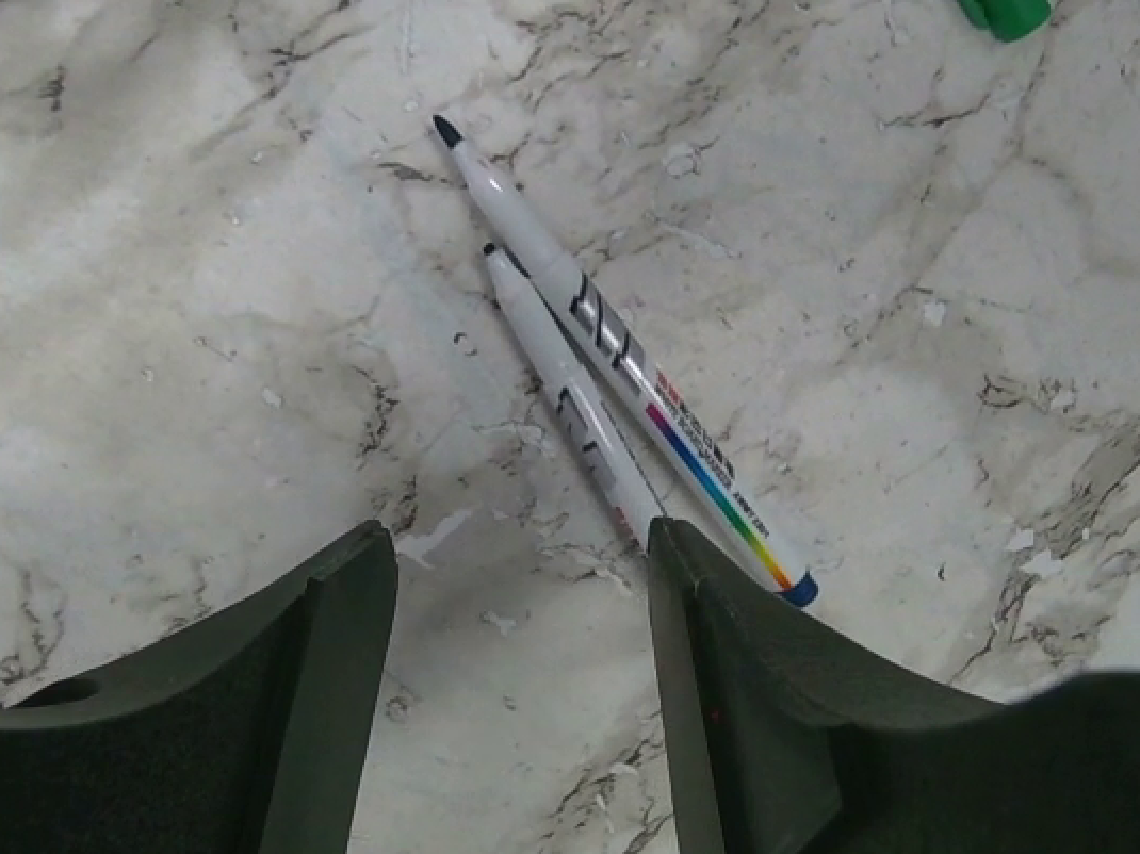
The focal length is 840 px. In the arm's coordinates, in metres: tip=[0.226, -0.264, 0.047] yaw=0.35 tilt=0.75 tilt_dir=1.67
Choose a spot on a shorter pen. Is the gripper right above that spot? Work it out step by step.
Shorter pen: at (567, 388)
Spot straight below the gripper: (489, 494)
Offset right in the image ≈ 0.017 m
Offset up in the image ≈ 0.023 m
Image right, in the arm's axes = (cos(yaw), sin(yaw)) = (cos(0.35), sin(0.35)) = (0.939, 0.343)
Image up, in the arm's axes = (-sin(yaw), cos(yaw)) = (-0.343, 0.939)
Move = offset right × image right + offset up × image up = 0.017 × (0.939, 0.343) + 0.023 × (-0.343, 0.939) = (0.008, 0.027) m
New position = tip + move = (0.226, -0.264) + (0.008, 0.027) = (0.234, -0.237) m
Distance to move = √(0.008² + 0.027²) = 0.028 m
Lined up (within 0.02 m)? 0.028 ≥ 0.02, so no
